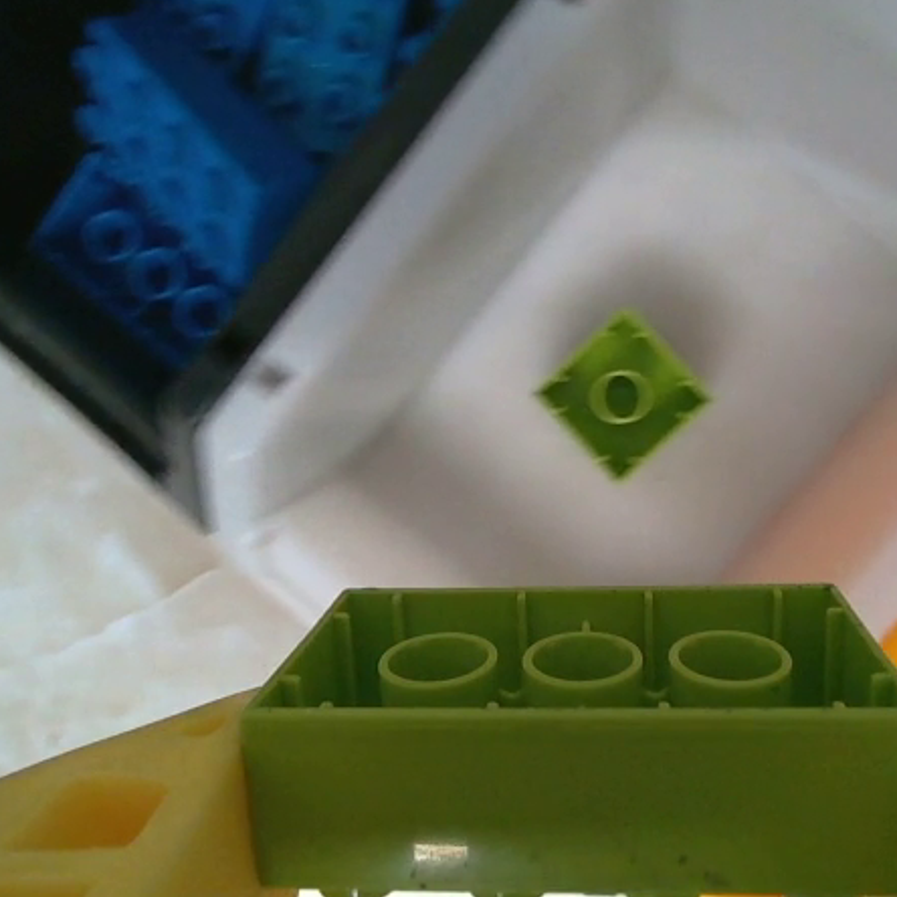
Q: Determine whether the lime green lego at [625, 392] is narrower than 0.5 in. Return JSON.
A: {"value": false}
